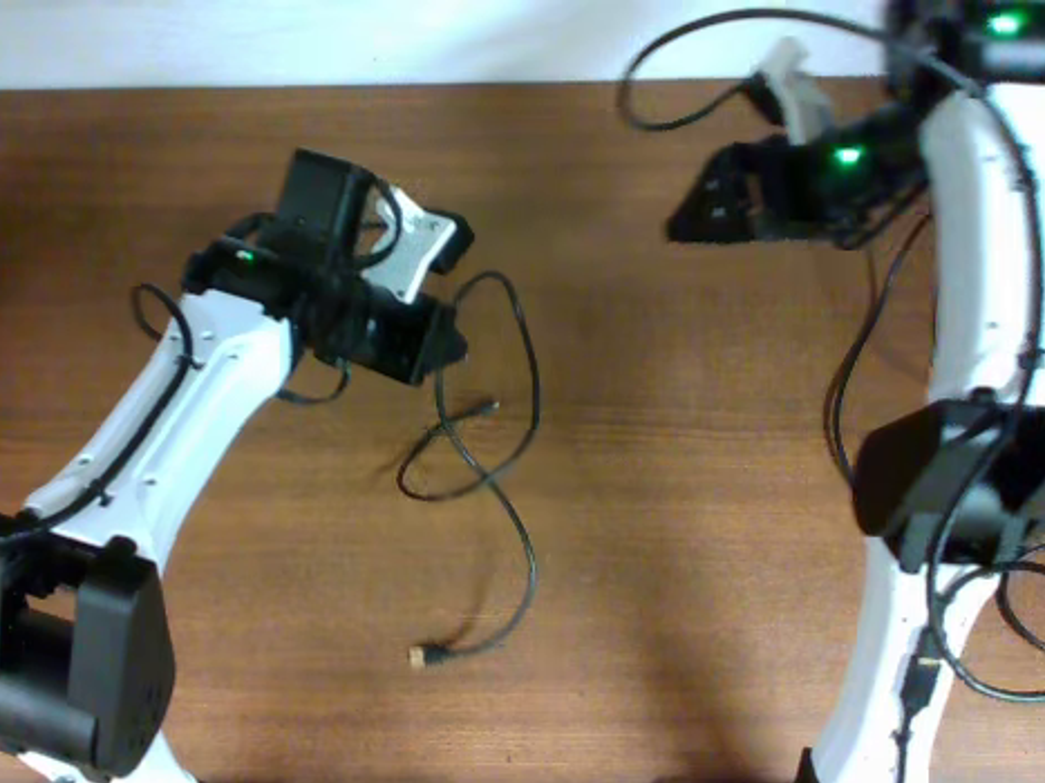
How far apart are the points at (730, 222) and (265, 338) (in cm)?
34.2
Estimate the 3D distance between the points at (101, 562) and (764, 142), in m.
0.513
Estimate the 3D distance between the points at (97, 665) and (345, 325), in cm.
30.8
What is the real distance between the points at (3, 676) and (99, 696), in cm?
5.1
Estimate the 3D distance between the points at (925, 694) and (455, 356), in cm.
40.3
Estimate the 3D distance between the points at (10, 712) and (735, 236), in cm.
53.1
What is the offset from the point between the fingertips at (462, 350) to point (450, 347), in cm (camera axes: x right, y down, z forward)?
-0.9, -0.1, -1.0
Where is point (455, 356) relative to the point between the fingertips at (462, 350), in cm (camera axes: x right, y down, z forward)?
-0.6, 0.6, -1.2
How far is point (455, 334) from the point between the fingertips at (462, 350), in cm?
2.7
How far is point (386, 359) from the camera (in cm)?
73.9
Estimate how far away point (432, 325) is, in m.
0.719
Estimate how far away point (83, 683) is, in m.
0.455
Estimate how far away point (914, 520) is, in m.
0.574
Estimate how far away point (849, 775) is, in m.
0.660
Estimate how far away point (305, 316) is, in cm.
60.0
